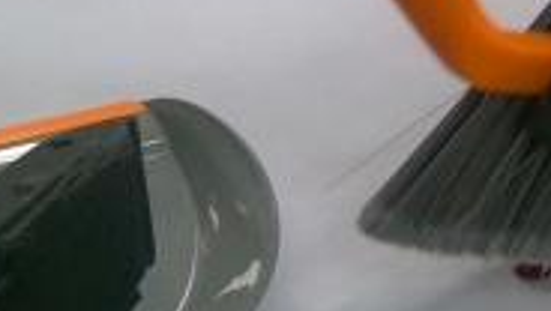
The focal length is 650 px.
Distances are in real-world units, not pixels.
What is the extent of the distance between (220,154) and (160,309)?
0.063m

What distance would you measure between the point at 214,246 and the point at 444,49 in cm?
10.8

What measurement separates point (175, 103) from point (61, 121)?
0.047 m

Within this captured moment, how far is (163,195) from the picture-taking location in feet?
0.836

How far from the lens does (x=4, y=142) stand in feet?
0.876

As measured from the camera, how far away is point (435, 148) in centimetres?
19.8

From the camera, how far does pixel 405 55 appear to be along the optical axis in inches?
15.46

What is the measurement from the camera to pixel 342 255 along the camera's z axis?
9.66 inches

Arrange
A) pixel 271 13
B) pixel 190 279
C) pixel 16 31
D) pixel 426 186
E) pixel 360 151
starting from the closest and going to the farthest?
1. pixel 426 186
2. pixel 190 279
3. pixel 360 151
4. pixel 16 31
5. pixel 271 13

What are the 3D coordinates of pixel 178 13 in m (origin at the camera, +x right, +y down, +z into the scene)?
(-0.053, -0.081, 0.385)

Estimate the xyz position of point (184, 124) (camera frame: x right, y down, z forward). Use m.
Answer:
(-0.034, -0.013, 0.268)

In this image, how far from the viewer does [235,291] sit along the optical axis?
21.4 centimetres

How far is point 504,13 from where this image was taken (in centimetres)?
48.0

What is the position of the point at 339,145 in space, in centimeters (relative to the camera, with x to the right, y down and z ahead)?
(3.1, -0.5, 30.3)

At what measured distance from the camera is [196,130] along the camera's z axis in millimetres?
262

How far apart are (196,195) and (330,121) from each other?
0.092 m

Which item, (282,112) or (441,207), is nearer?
(441,207)

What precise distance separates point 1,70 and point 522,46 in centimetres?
23.0

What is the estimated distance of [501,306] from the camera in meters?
0.233

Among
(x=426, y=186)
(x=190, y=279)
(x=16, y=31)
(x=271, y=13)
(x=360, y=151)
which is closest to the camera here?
(x=426, y=186)

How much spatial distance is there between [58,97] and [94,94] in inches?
0.58

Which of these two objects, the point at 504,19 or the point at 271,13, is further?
the point at 504,19

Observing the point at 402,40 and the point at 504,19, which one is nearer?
the point at 402,40
